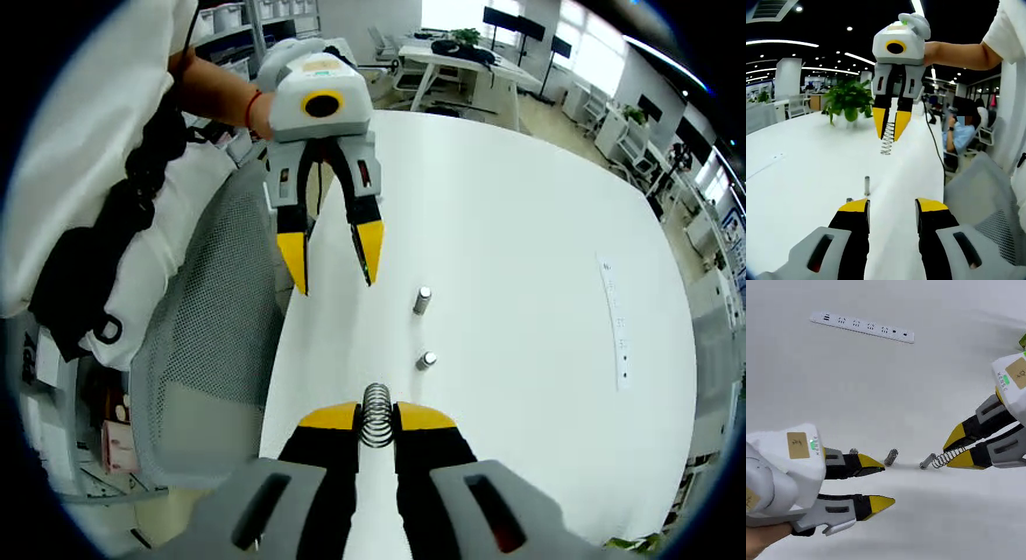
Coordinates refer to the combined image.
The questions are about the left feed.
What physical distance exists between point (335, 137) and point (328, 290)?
8.70 inches

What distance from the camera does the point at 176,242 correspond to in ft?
0.586

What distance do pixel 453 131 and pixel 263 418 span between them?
0.758 metres

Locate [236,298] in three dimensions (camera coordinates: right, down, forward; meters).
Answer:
(-0.199, 0.013, 0.309)

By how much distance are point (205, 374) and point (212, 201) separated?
0.225 metres

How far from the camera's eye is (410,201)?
0.426m

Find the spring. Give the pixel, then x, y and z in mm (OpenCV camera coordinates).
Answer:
(376, 416), at (-1, 61, 106)

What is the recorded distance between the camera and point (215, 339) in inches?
10.65

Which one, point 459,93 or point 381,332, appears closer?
point 381,332

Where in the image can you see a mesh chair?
(210, 349)

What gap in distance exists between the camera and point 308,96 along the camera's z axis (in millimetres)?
118

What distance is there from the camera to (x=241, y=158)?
1.530 metres

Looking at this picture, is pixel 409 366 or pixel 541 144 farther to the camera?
pixel 541 144

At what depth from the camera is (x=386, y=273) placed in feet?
1.186

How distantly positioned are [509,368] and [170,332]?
0.441m

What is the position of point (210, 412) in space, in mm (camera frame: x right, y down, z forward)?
(-208, 153, 225)

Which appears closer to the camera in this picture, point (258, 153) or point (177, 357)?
point (177, 357)

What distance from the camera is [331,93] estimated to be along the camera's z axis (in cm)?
11.9

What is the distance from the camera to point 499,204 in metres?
0.423
